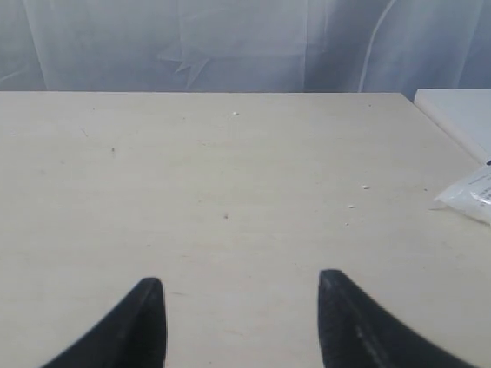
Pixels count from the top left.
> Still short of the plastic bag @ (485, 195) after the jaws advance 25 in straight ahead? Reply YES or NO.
NO.
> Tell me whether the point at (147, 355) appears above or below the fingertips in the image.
Below.
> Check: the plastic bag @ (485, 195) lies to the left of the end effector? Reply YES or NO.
NO.
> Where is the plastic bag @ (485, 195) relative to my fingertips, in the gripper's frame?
Right: 8.6 in; down: 2.5 in; forward: 9.9 in.
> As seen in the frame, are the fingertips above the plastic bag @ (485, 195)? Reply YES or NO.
NO.
